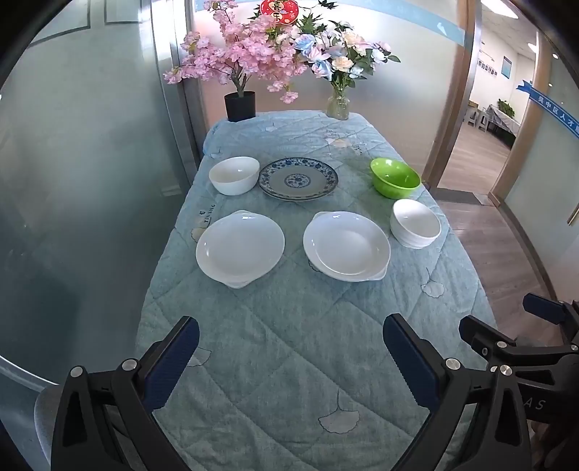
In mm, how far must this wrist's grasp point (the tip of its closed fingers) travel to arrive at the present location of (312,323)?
167

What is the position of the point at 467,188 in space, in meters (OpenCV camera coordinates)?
(1.632, -0.576, 1.520)

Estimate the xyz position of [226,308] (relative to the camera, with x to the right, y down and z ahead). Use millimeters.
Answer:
(-89, 79, 288)

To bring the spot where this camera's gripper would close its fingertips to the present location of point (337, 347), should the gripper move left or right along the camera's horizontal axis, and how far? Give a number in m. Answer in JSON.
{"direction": "right", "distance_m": 0.059}

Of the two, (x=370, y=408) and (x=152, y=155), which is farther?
(x=152, y=155)

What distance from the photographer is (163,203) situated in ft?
2.881

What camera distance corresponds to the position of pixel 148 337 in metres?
0.247

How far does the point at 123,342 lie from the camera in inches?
23.44

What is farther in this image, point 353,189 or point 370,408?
point 353,189

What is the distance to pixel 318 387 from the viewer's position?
0.747 feet

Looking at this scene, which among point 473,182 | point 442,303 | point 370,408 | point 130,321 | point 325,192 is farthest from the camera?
point 473,182

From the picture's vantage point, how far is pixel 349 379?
23.6 cm

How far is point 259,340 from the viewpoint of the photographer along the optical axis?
264 mm

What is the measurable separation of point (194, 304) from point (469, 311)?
450 millimetres

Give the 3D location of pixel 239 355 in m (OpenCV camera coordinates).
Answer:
(-0.064, 0.130, 0.248)

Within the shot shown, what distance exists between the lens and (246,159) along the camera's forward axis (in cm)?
48.8

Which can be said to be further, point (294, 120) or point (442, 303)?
point (294, 120)

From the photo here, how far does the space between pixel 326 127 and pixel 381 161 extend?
311 millimetres

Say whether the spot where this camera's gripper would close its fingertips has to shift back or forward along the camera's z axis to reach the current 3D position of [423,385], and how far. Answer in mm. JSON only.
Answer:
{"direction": "back", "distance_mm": 71}

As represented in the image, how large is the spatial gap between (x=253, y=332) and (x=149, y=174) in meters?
0.843

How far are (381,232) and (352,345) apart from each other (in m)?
0.201

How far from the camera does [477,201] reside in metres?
1.507

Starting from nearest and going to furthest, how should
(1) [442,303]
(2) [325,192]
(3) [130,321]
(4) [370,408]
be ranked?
(4) [370,408] < (1) [442,303] < (2) [325,192] < (3) [130,321]

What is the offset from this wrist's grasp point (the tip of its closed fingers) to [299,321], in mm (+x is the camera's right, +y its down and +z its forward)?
(11, 60, 154)

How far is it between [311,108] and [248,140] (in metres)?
0.469

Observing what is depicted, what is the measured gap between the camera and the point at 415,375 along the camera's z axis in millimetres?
66

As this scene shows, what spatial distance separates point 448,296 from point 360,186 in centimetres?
30.8
